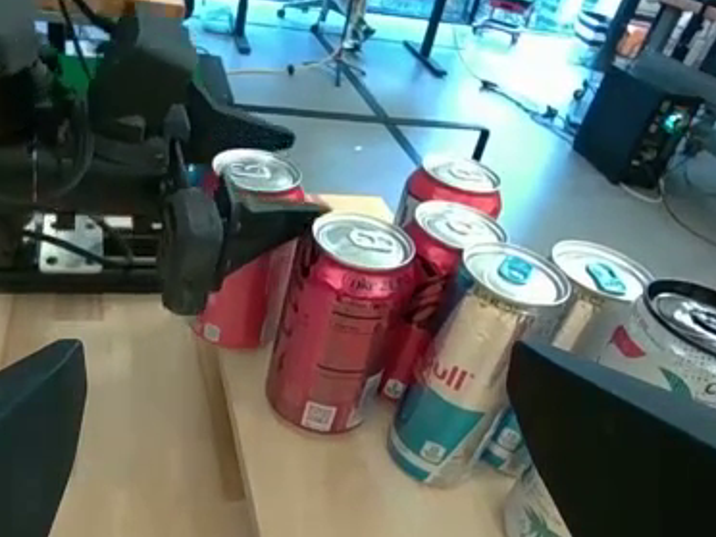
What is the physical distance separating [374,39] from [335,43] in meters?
0.468

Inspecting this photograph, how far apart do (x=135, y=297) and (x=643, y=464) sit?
0.471 m

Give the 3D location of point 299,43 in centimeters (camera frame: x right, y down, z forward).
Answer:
(-42.6, -160.2, 441.7)

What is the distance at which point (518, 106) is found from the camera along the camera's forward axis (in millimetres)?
4156

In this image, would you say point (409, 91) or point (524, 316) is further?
point (409, 91)

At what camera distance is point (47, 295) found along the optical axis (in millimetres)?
474

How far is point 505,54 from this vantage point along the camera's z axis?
5.019 meters

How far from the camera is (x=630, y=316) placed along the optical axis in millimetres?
280

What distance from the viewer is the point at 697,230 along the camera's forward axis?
307.9 cm

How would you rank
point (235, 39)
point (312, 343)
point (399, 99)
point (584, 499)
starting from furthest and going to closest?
point (235, 39), point (399, 99), point (312, 343), point (584, 499)

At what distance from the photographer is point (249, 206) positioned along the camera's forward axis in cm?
31.2

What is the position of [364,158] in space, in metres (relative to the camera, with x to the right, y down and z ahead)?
(0.020, -0.518, 2.987)

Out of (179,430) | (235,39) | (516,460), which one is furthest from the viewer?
(235,39)

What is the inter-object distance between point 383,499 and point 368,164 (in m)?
2.674

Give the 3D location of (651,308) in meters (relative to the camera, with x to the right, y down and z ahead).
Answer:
(0.116, 0.016, 0.272)

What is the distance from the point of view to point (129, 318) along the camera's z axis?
1.568 feet

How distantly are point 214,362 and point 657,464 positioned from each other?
41.1 centimetres

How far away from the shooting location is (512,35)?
5267 millimetres

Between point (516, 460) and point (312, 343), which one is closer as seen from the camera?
point (312, 343)

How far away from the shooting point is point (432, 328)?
362 millimetres

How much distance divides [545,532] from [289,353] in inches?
6.08

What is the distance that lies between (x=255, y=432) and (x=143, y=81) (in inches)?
8.07

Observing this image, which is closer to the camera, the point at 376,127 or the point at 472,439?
the point at 472,439
